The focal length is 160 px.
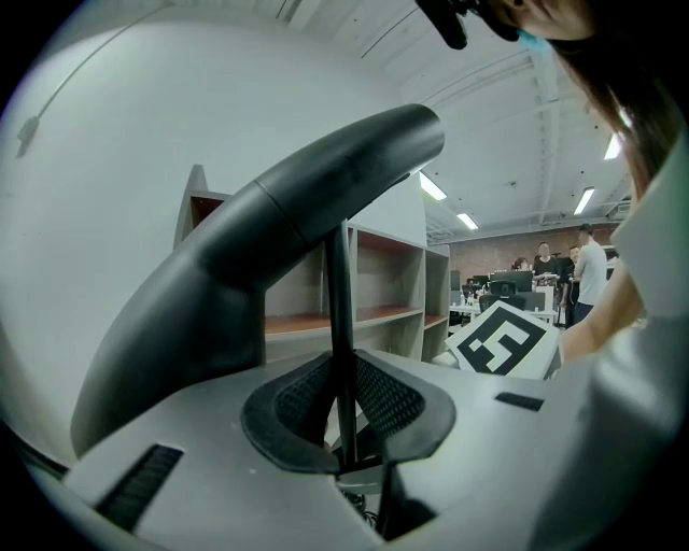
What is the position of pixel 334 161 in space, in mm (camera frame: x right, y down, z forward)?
(-5, -53, 69)

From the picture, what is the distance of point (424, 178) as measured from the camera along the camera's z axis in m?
1.738

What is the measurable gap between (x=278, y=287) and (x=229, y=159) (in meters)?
0.361

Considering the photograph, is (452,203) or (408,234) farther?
(452,203)

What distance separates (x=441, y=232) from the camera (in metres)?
4.374

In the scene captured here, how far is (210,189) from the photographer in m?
0.298

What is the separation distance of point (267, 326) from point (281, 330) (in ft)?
0.136

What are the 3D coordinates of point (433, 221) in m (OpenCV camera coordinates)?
(2.487, -1.475, 4.086)

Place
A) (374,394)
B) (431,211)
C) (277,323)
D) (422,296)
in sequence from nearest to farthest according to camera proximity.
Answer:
(374,394) < (277,323) < (422,296) < (431,211)

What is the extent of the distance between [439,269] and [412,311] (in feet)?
1.159

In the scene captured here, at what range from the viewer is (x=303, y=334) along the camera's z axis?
0.271 meters

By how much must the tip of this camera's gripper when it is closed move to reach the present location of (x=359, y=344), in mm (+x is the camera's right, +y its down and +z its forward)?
(43, 185, 410)

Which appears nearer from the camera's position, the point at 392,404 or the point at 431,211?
the point at 392,404

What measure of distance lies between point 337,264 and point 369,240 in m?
0.366

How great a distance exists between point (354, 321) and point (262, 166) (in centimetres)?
46.5

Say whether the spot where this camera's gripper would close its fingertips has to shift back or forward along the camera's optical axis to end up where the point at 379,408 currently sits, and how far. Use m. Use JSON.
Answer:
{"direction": "back", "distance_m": 0.042}

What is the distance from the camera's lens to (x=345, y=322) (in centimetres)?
9.5

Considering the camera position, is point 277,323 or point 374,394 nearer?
point 374,394

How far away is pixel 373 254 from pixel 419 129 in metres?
0.488

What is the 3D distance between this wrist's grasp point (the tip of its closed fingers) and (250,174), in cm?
46.8

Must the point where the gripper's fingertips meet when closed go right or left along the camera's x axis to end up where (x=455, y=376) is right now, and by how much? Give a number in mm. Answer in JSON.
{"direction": "right", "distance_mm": 40}

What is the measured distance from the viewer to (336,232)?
9.9 centimetres

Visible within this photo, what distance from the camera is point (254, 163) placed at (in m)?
0.355

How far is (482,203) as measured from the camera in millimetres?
2866

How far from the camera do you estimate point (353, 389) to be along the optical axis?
0.093m

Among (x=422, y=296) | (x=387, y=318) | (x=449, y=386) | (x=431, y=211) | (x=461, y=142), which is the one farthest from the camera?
(x=431, y=211)

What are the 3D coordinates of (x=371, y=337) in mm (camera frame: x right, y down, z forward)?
(100, 225, 551)
